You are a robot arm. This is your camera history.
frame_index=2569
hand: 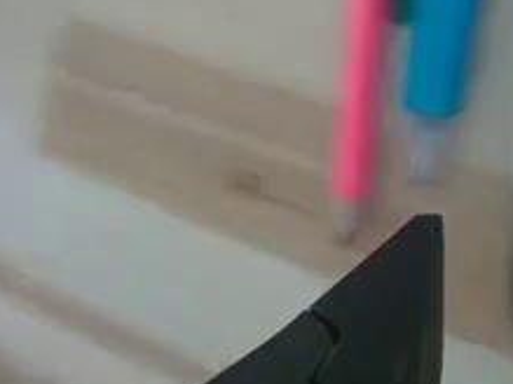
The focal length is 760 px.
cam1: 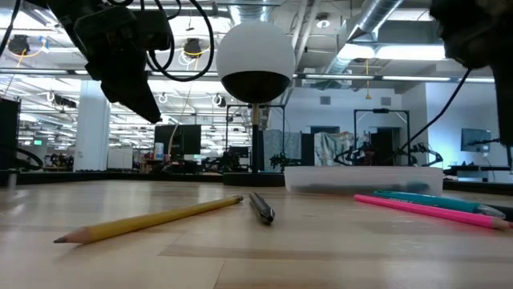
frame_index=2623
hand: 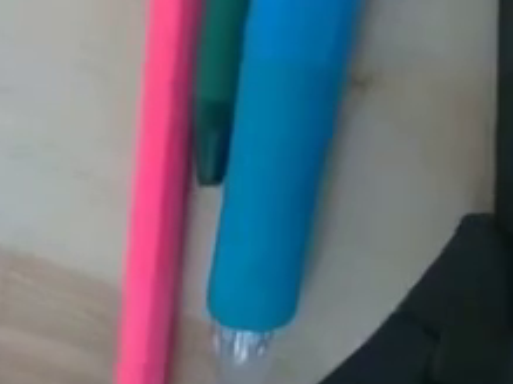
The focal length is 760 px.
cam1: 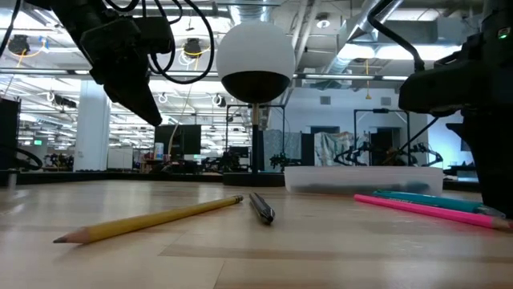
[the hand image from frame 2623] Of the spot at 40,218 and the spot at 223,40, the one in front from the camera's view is the spot at 223,40.
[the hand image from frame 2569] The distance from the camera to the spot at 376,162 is 167 millimeters.
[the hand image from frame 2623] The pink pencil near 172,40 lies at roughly 106 millimeters from the camera.
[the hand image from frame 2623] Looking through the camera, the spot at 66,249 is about 126 millimeters away.
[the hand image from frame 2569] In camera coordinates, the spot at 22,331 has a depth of 230 millimeters.
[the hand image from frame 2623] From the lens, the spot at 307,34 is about 96 millimeters away.
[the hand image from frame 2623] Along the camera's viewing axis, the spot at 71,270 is 127 millimeters out.
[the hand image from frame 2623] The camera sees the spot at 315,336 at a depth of 119 millimeters.
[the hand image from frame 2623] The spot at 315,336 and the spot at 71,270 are 38 millimeters apart.
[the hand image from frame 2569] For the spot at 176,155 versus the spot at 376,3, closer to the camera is the spot at 376,3.
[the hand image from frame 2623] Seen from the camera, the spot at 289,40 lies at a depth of 97 millimeters.
